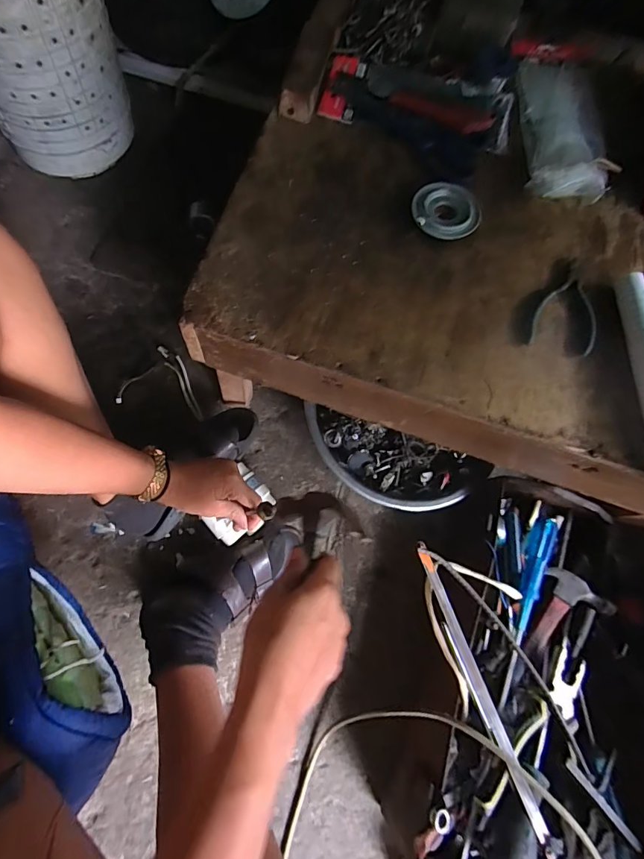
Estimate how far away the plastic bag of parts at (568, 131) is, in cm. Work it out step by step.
Edges: (551, 64), (569, 199)
Physical size: about 16.4 cm
Apparent size = sqrt((569 - 551)^2 + (199 - 64)^2) = 136 px
Focal length: about 420 px
Distance from the camera = focal length * physical size / apparent size = 420 * 16.4 / 136 = 50.6 cm
